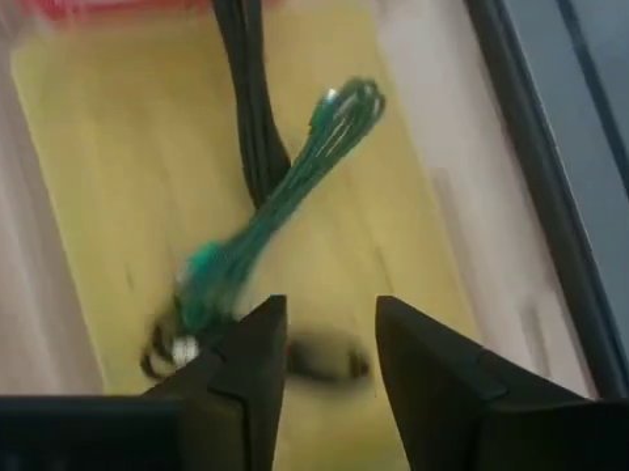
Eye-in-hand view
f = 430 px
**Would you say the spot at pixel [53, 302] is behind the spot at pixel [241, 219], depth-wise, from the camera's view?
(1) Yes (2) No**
2

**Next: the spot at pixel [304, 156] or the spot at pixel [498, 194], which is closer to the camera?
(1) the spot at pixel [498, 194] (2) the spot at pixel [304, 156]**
2

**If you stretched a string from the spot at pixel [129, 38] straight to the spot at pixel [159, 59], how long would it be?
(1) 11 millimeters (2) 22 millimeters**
2

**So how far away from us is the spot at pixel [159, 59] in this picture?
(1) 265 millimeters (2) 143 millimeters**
1

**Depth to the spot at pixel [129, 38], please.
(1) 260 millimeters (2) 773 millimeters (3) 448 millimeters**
1

